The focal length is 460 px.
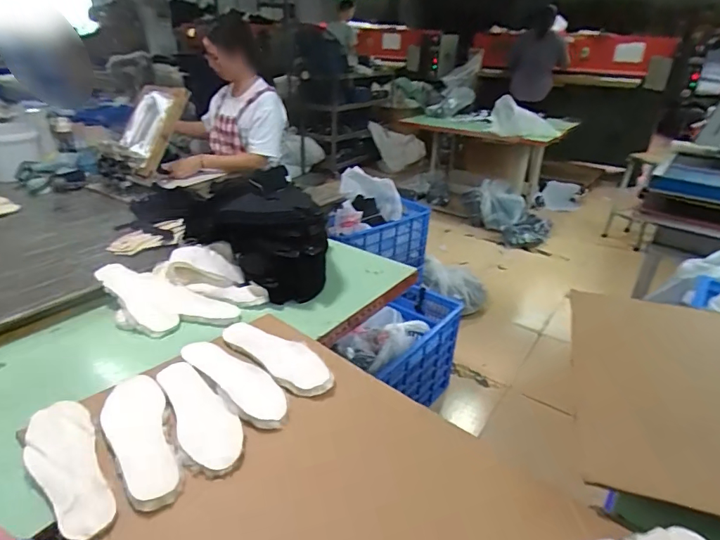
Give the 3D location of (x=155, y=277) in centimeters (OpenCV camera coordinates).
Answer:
(-47.4, 1.7, 106.0)

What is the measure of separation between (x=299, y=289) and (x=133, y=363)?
38.2 centimetres

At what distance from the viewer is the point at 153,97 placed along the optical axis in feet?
5.519

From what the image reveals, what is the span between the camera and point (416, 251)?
2141 millimetres

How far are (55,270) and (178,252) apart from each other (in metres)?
0.320

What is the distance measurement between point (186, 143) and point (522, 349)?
1962 millimetres

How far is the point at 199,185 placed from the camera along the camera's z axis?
69.84 inches

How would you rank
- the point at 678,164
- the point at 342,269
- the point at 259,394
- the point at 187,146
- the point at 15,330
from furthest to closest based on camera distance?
the point at 187,146
the point at 678,164
the point at 342,269
the point at 15,330
the point at 259,394

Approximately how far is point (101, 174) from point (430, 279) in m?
1.476

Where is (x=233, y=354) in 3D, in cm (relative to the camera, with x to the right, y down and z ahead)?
(-25.3, 16.8, 91.1)

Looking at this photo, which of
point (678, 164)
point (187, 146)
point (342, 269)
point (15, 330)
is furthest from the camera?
point (187, 146)

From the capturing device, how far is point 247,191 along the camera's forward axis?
1.178m

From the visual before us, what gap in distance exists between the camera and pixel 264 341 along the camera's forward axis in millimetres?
930

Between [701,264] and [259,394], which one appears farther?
[701,264]

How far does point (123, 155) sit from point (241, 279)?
850 millimetres

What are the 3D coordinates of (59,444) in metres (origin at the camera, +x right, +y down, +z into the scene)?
(-0.458, 0.265, 0.695)

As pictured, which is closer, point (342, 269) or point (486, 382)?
point (342, 269)

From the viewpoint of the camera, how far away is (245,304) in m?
1.072

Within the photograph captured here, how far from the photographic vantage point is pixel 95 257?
1.186 meters

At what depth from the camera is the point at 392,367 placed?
4.713 ft

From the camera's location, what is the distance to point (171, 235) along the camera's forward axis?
1.261 m

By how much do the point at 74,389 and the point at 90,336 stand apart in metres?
0.119

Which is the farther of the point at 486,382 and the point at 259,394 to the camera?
the point at 486,382
